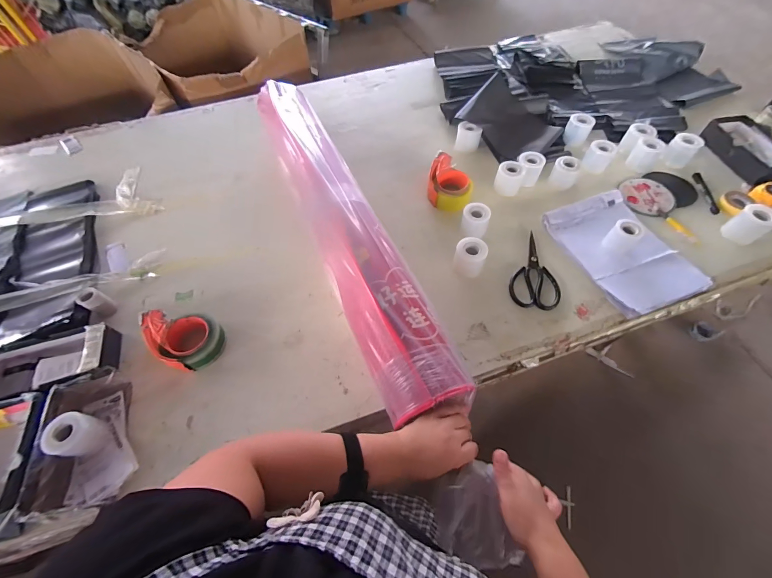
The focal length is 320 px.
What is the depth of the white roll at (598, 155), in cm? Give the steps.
Opposite edges: (608, 140), (587, 173)
Real span: about 10.7 cm
Span in the image = sqrt((608 - 587)^2 + (173 - 140)^2) = 39 px
Depth = focal length * real span / span in the image = 320 * 10.7 / 39 = 87.8 cm
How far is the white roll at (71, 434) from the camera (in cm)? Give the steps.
Opposite edges: (40, 435), (111, 435)
Real span: about 12.7 cm
Span in the image = 111 - 40 = 71 px
Depth = focal length * real span / span in the image = 320 * 12.7 / 71 = 57.2 cm
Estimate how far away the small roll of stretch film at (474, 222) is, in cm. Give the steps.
Opposite edges: (478, 202), (478, 238)
Real span: about 8.8 cm
Span in the image = 238 - 202 = 36 px
Depth = focal length * real span / span in the image = 320 * 8.8 / 36 = 78.2 cm
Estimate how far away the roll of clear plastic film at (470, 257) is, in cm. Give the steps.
Opposite edges: (470, 237), (470, 278)
Real span: about 9.4 cm
Span in the image = 278 - 237 = 41 px
Depth = focal length * real span / span in the image = 320 * 9.4 / 41 = 73.4 cm
